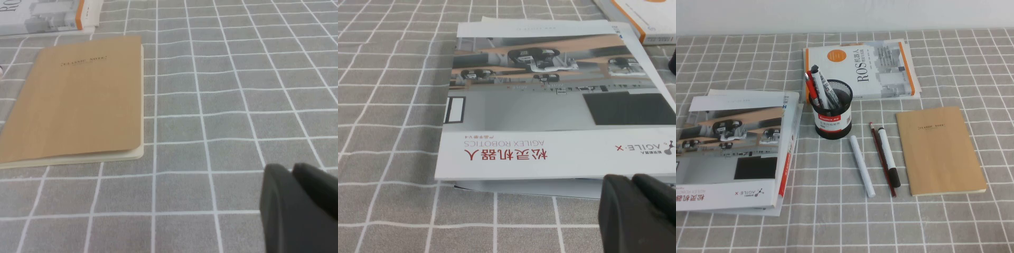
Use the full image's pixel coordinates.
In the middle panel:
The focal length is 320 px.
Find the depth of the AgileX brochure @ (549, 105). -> About 30.1 centimetres.
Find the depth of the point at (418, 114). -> About 34.2 centimetres.
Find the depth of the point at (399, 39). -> About 47.6 centimetres.
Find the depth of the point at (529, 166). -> About 24.5 centimetres.
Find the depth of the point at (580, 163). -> About 24.4 centimetres.
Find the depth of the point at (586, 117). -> About 28.4 centimetres.
